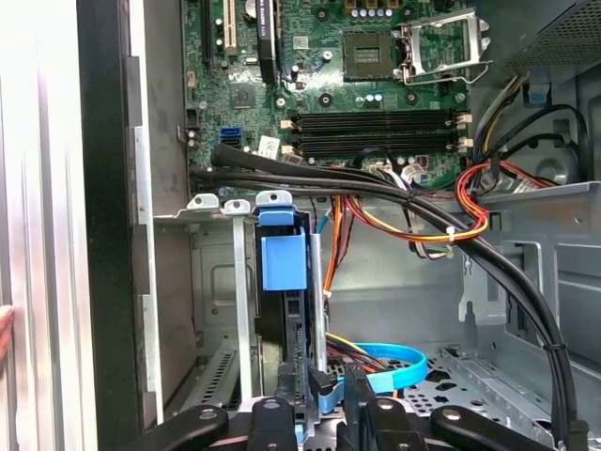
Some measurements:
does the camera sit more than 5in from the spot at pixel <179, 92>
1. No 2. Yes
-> 2
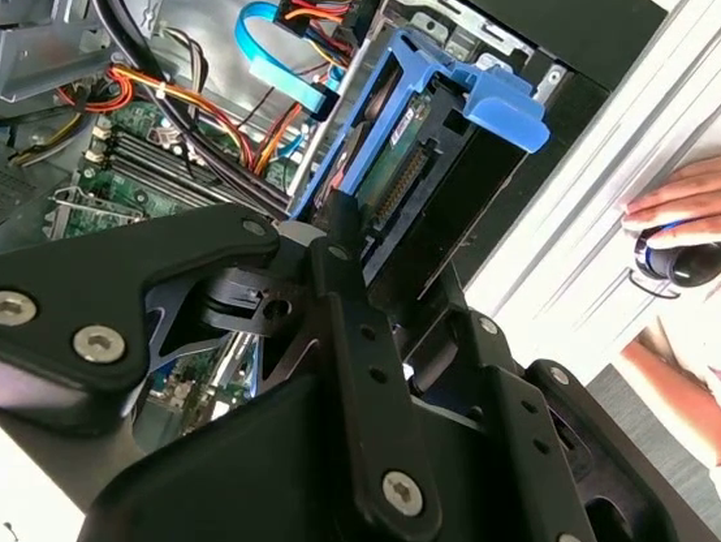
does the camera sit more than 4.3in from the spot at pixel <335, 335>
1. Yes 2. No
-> 2
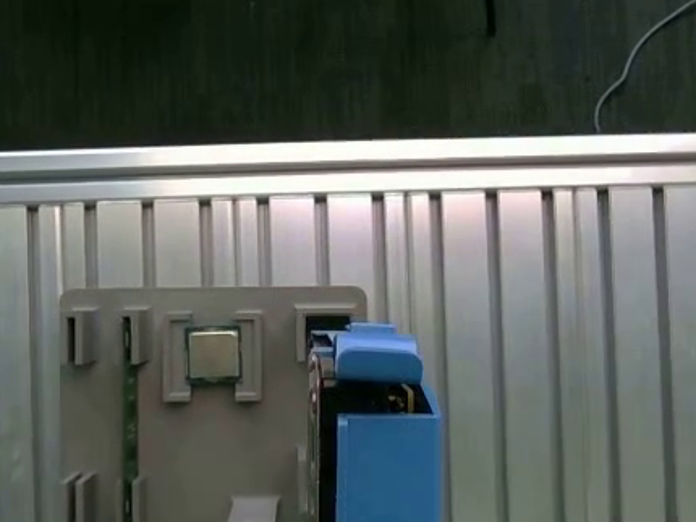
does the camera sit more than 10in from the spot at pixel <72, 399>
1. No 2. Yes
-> 2
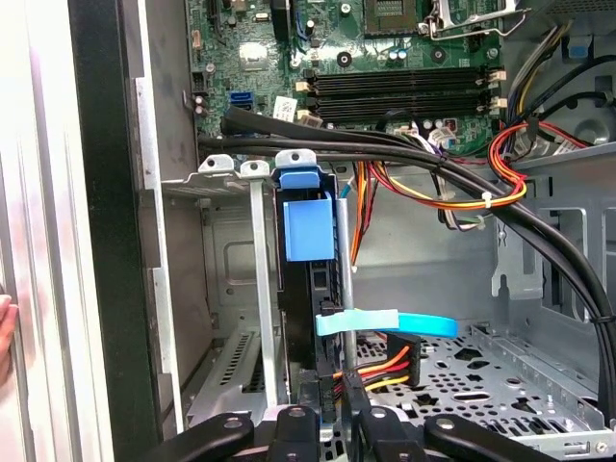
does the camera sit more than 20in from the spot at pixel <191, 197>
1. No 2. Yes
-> 1
